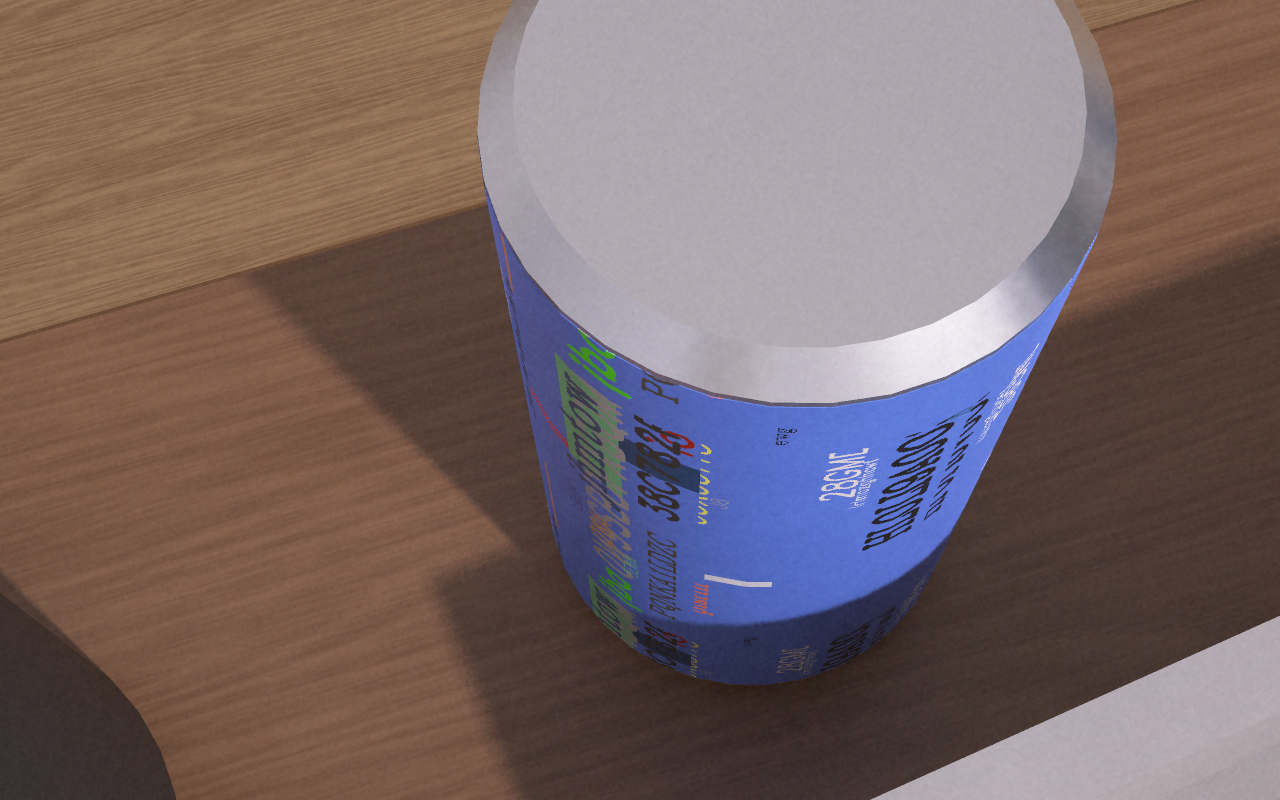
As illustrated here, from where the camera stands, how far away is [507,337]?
29.2cm

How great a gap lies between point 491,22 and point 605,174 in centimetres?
131.7

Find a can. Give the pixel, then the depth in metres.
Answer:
(781,294), 0.158 metres

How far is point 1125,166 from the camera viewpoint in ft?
0.998

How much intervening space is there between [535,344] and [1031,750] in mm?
73

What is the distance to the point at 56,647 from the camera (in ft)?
0.764

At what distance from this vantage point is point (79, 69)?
4.678ft

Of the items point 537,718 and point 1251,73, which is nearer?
point 537,718

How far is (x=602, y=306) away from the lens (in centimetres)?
16.0

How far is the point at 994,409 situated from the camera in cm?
18.2

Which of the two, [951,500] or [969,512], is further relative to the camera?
[969,512]

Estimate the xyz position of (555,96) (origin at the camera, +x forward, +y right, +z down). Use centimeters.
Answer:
(16.8, -0.9, -3.1)

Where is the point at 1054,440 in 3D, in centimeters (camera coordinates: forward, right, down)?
(28.3, 7.1, 0.7)

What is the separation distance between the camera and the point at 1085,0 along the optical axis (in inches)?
56.59

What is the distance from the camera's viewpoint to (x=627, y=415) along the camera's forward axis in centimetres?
17.4

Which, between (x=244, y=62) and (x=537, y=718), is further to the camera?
(x=244, y=62)

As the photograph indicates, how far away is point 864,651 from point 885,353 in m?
0.116

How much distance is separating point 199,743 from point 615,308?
0.461 feet
